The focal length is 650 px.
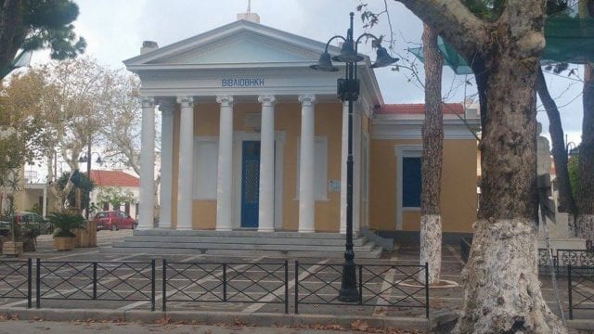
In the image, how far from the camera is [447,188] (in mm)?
28969

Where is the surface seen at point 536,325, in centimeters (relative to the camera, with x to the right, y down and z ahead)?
(289, 190, 779)

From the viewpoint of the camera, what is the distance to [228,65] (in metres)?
23.2

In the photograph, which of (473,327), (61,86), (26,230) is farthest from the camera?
(61,86)

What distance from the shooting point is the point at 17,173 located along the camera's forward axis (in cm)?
3550

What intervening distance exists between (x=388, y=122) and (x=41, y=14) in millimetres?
15750

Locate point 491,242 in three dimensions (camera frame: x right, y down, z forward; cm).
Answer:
(245, 95, 814)

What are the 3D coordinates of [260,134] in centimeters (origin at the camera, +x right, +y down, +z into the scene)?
(-144, -129, 2536)

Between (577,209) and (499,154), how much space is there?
1309cm

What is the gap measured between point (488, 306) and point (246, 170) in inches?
727

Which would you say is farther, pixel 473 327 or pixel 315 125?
pixel 315 125

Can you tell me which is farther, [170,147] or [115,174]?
[115,174]

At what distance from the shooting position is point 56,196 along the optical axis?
39000 millimetres

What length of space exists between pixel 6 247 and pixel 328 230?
1148cm

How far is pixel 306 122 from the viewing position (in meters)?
23.0

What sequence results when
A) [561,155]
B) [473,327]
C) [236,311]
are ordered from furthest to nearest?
[561,155]
[236,311]
[473,327]

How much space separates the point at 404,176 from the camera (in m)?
29.4

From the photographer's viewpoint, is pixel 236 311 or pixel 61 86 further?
pixel 61 86

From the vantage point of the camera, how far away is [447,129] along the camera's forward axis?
2886cm

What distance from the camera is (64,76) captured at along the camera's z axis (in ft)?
122

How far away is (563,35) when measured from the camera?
14.5 metres

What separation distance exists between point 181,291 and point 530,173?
22.3 ft

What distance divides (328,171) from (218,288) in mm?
11891
